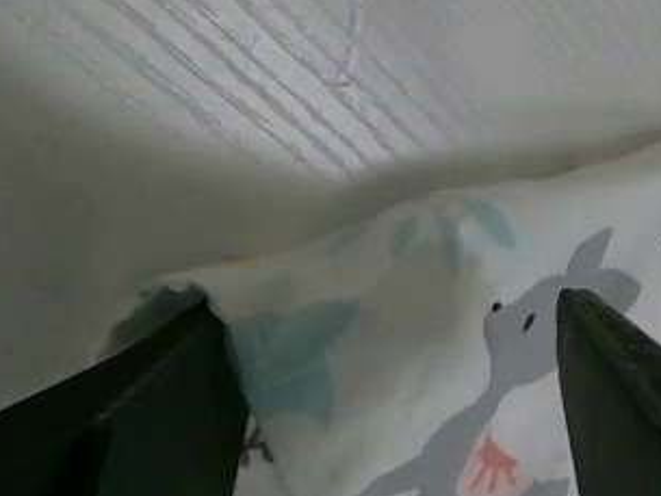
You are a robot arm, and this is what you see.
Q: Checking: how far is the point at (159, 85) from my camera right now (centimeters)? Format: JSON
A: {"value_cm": 13.4}
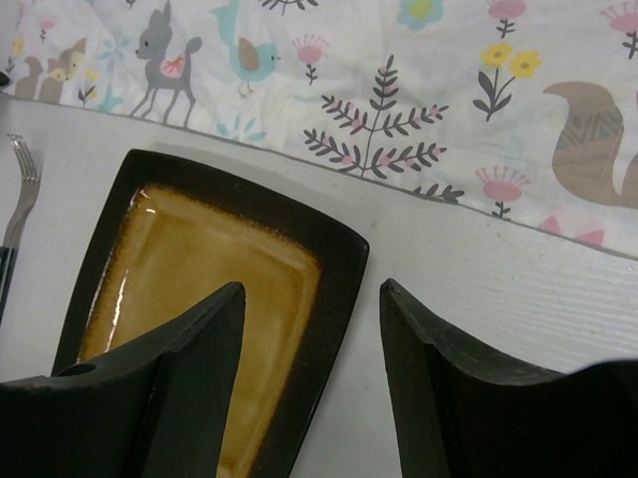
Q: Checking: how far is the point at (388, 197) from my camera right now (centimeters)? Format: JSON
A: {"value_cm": 23.3}
